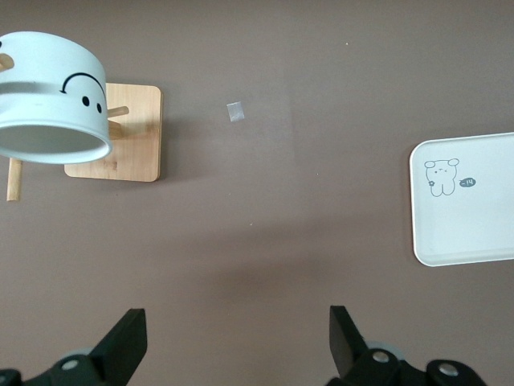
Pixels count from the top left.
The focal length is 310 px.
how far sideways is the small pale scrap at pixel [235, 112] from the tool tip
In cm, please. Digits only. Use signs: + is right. -3.1
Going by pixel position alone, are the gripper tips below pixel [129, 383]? no
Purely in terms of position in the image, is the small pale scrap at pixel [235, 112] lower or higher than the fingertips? higher
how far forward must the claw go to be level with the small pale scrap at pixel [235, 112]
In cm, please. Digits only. 37.9
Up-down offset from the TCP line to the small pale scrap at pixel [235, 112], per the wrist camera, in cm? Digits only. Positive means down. -17.2
